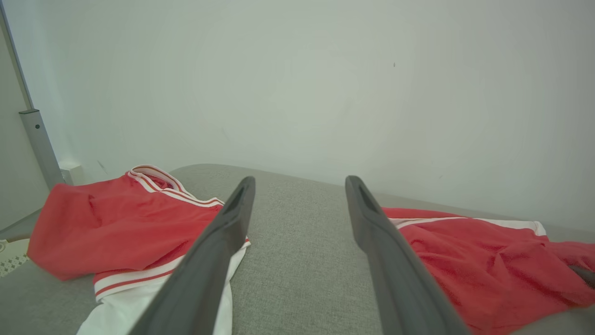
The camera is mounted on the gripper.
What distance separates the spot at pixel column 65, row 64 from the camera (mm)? 632 millimeters.
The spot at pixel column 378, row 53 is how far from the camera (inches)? 19.4 inches.
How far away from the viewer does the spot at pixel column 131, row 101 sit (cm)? 63.9 centimeters.
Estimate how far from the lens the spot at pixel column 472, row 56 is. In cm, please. 46.6 centimeters.
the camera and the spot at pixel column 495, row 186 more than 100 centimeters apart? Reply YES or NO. NO.
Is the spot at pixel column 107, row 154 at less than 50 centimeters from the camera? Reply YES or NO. NO.
